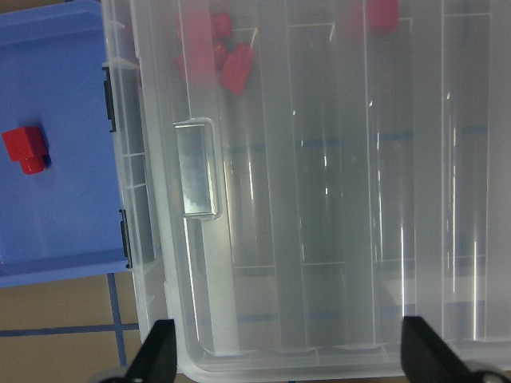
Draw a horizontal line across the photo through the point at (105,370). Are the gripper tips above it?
yes
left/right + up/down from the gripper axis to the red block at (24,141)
left: 30.3cm, then up: 8.7cm
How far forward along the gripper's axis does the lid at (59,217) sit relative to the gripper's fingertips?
about 33.6cm
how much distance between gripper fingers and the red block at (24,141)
about 43.9cm
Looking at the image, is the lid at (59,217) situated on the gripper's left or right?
left
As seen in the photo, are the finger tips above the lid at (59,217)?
no
